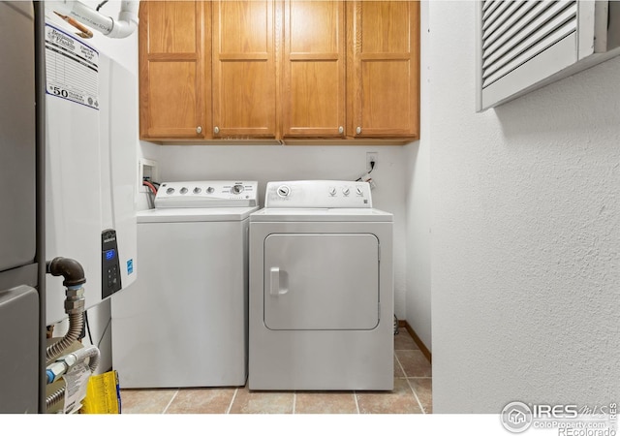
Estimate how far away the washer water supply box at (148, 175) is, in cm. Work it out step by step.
Opposite edges: (141, 157), (143, 191)
Actual span ≈ 23.6 cm
Apparent span = √((143 - 141)² + (191 - 157)²) = 34 px
Focal length ≈ 370 px
Distance = focal length · actual span / apparent span = 370 · 23.6 / 34 = 256.8 cm
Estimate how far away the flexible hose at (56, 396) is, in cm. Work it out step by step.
Opposite edges: (45, 404), (65, 391)
Actual span ≈ 4.7 cm
Apparent span = √((65 - 45)² + (404 - 391)²) = 24 px
Distance = focal length · actual span / apparent span = 370 · 4.7 / 24 = 72.5 cm
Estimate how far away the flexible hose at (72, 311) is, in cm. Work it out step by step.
Opposite edges: (57, 257), (57, 357)
Actual span ≈ 20.2 cm
Apparent span = 357 - 257 = 100 px
Distance = focal length · actual span / apparent span = 370 · 20.2 / 100 = 74.7 cm
